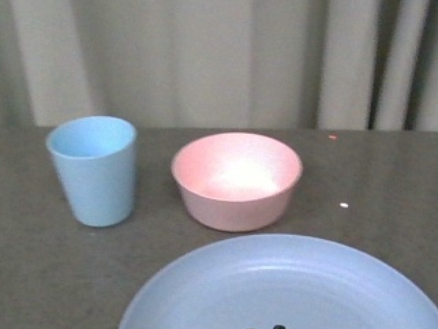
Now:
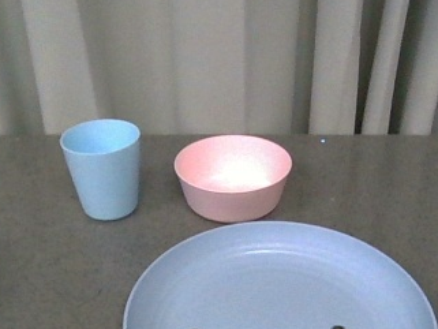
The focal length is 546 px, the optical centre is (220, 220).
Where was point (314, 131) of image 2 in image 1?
[323, 125]
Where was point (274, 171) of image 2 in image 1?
[282, 175]
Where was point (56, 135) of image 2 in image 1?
[47, 129]
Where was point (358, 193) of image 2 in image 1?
[371, 198]
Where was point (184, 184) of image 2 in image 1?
[183, 190]
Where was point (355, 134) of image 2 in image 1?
[368, 129]
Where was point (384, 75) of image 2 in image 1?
[400, 67]
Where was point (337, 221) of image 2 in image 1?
[349, 231]
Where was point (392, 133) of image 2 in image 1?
[407, 127]
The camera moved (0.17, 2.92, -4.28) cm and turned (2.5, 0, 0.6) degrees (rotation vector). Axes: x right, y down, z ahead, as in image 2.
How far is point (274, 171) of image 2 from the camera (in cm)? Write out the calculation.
Same point in image 1: (282, 175)
Lens distortion: small
Without the rotation = (282, 175) rotated by (-2.5, 0, -0.6) degrees = (281, 198)
Parallax in y = 198 − 171 = 27 px
Pixels from centre = 198 − 220 = -22 px
Depth = (focal length × move down − pixels from centre × move ahead) ÷ parallax = (546 × 2.92 − (-22) × (-4.28)) ÷ 27 = (1594.32 − 94.16) ÷ 27 = 1500.16 ÷ 27 = 55.6 cm
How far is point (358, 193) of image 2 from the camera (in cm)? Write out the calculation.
Same point in image 1: (371, 198)
Lens distortion: small
Without the rotation = (371, 198) rotated by (-2.5, 0, -0.6) degrees = (371, 220)
Parallax in y = 220 − 193 = 27 px
Pixels from centre = 220 − 220 = 0 px
Depth = (focal length × move down − pixels from centre × move ahead) ÷ parallax = (546 × 2.92 − 0 × (-4.28)) ÷ 27 = (1594.32 − 0) ÷ 27 = 1594.32 ÷ 27 = 59.0 cm
